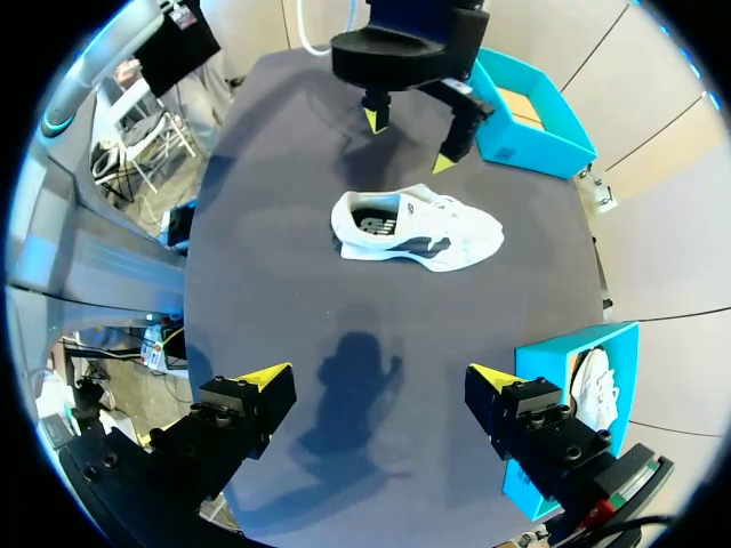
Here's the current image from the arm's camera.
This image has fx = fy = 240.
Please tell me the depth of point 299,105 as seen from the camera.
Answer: Approximately 17.8 in.
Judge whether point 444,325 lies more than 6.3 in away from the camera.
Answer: Yes.
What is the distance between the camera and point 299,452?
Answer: Approximately 13.2 in.
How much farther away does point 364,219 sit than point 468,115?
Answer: Approximately 8.8 in.
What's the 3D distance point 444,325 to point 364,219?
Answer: Approximately 8.7 in.
